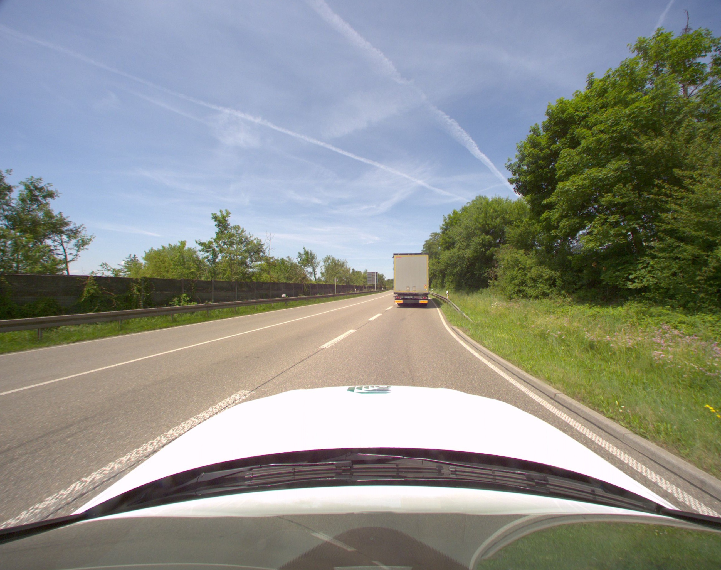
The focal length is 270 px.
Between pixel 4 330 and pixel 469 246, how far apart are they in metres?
32.0

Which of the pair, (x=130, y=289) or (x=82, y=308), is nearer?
(x=82, y=308)

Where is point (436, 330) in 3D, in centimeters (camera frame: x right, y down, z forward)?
(256, 167, 973)

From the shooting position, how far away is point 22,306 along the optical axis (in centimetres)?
831

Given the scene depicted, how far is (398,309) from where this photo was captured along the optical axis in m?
18.6

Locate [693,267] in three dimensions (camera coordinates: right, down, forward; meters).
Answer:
(11.08, -0.54, 9.11)

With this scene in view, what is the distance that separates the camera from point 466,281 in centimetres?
3807

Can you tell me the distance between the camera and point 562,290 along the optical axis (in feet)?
54.7

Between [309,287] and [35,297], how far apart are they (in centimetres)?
2105

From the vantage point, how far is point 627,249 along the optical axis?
13990mm

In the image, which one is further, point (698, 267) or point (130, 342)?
point (698, 267)

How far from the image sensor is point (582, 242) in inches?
469

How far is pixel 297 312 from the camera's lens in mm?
17043

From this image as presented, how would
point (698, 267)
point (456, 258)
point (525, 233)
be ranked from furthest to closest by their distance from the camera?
point (456, 258) > point (525, 233) > point (698, 267)

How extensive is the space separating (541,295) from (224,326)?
18909 mm

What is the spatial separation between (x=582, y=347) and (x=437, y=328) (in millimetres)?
4498

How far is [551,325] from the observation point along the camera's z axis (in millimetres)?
7351

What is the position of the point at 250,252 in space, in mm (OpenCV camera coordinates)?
(-9378, -2443, 21943)

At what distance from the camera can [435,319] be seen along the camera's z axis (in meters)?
13.0

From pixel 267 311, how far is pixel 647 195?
1982 cm

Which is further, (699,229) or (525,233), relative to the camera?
(525,233)

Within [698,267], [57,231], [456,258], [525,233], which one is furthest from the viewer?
[456,258]

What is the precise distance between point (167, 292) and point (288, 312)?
6595mm
